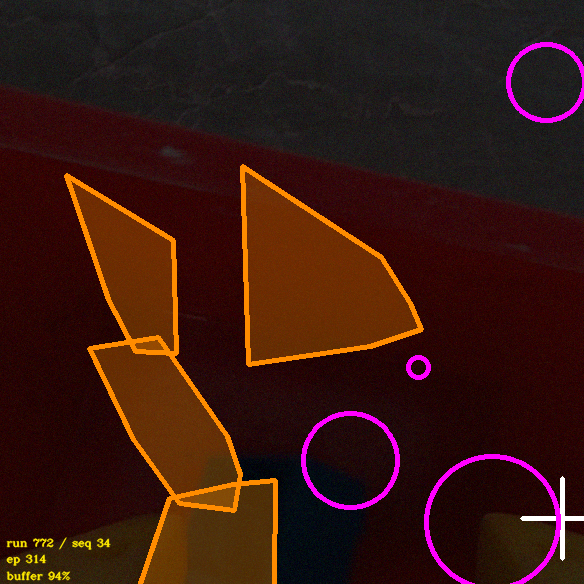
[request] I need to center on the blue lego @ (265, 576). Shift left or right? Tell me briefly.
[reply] Left.
